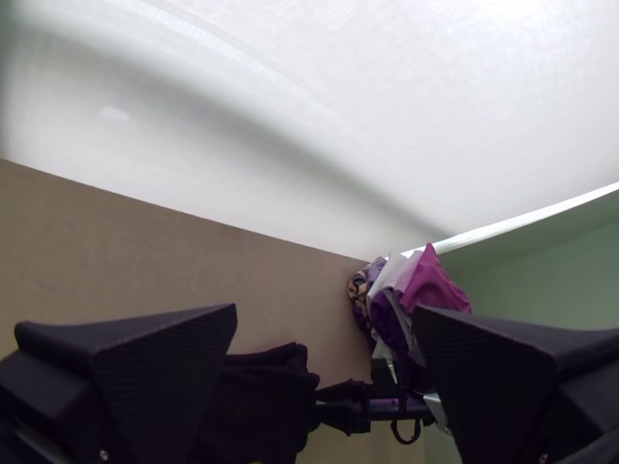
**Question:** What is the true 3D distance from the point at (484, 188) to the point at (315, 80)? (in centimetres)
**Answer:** 54.1 centimetres

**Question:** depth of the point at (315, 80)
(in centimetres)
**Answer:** 33.5 centimetres

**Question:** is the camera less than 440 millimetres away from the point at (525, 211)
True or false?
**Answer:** False

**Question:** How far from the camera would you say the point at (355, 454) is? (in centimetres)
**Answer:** 50.0 centimetres

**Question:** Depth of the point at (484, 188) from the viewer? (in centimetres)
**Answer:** 65.0 centimetres

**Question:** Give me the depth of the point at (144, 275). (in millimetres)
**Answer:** 350 millimetres

